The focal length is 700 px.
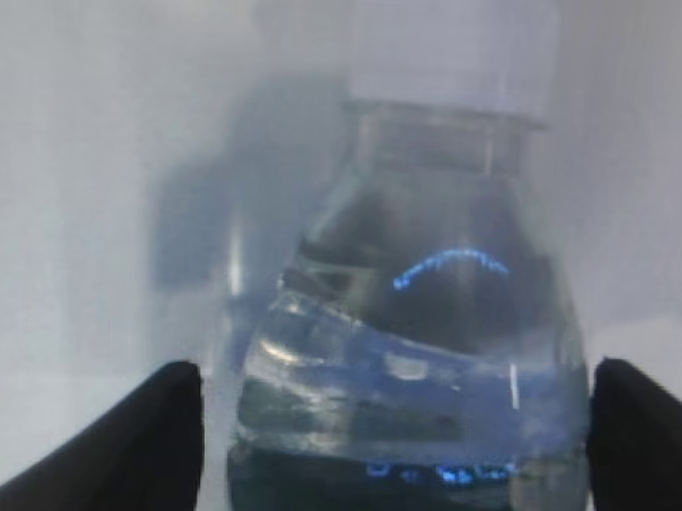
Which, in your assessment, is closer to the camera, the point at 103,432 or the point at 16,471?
the point at 103,432

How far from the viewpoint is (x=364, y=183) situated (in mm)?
136

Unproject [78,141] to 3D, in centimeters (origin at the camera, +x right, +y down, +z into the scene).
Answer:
(-4.7, -2.1, 13.0)

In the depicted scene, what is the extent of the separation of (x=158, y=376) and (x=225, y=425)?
36 mm

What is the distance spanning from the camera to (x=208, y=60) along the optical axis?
0.128 m

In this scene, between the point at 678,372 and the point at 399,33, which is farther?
the point at 678,372

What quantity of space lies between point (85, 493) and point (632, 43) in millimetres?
122

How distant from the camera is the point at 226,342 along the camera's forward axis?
5.57 inches

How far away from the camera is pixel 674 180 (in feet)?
0.466

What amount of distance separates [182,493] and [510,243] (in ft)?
0.249

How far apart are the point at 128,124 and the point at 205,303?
0.120 feet

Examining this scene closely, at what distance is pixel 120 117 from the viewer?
129mm

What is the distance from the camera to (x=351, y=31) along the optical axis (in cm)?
12.9

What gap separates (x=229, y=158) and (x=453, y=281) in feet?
0.163

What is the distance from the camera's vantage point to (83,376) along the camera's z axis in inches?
5.53

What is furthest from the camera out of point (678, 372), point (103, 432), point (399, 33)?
point (678, 372)

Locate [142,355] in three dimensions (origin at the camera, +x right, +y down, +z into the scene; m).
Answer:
(-0.039, 0.019, 0.141)

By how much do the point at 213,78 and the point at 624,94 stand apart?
0.080 metres

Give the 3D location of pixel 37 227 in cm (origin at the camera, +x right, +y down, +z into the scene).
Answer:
(-5.6, -0.5, 13.3)

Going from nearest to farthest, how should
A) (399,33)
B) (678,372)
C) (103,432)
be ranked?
(103,432) → (399,33) → (678,372)

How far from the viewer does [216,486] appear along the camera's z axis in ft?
0.491

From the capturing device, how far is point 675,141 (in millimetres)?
140

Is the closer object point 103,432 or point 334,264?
point 103,432
